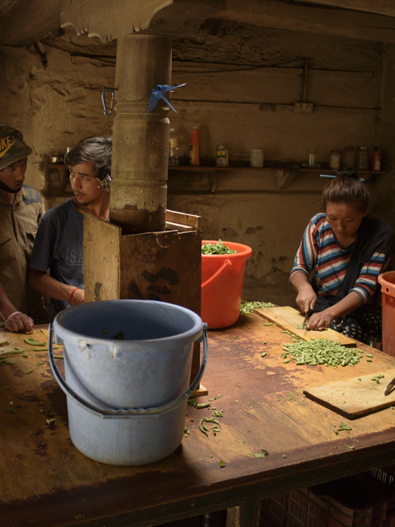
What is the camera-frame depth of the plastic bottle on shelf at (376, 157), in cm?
638.3
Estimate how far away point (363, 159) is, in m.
6.375
